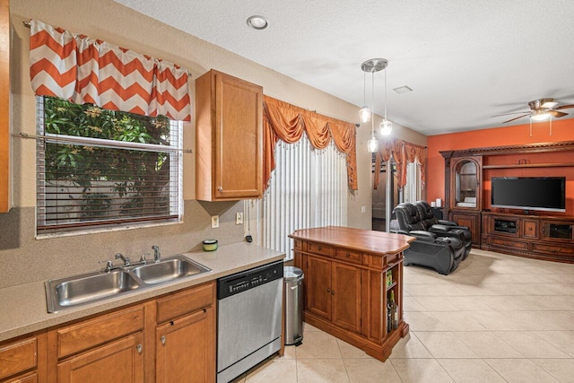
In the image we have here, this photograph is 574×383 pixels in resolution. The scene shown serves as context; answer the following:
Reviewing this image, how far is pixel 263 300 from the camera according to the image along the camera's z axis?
2139 mm

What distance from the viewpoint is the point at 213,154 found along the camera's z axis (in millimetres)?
2213

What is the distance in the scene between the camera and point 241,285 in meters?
1.99

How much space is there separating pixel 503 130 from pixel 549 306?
13.8 ft

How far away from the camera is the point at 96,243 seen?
189 cm

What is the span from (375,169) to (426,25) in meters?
2.81

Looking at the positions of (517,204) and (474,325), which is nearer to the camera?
(474,325)

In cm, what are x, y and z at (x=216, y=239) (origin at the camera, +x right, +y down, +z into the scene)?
(-67, 45, 255)

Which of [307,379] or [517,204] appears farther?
[517,204]

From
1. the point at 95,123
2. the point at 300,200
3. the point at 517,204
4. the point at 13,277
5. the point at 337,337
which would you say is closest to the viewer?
the point at 13,277

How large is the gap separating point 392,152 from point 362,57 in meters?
2.86

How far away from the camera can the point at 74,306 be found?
1346mm

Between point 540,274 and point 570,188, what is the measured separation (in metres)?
2.22

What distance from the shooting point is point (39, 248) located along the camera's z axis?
1692 millimetres

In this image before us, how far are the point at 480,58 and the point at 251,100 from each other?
96.6 inches

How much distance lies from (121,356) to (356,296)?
181 centimetres

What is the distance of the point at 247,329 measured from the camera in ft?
6.73

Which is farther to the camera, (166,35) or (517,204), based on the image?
(517,204)

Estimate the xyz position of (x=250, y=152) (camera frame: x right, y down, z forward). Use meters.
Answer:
(-0.33, -0.36, 2.45)

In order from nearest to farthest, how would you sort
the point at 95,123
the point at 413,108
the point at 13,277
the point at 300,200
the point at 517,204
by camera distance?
the point at 13,277 → the point at 95,123 → the point at 300,200 → the point at 413,108 → the point at 517,204

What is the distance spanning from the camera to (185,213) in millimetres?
2342

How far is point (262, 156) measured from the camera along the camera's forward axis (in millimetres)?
2600

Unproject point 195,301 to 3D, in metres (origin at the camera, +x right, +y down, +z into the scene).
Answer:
(-0.60, 0.72, 1.76)
